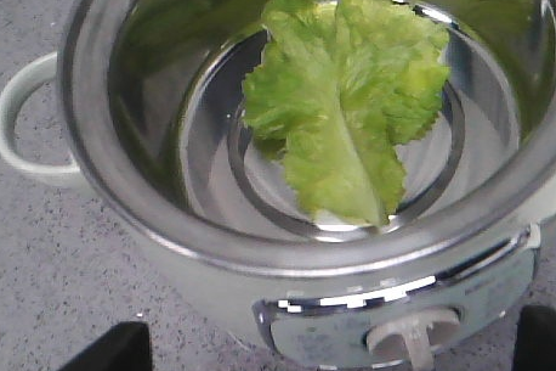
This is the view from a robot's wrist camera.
delta to the pot (gripper frame):
Left 8.3 centimetres, up 3.5 centimetres, forward 22.8 centimetres
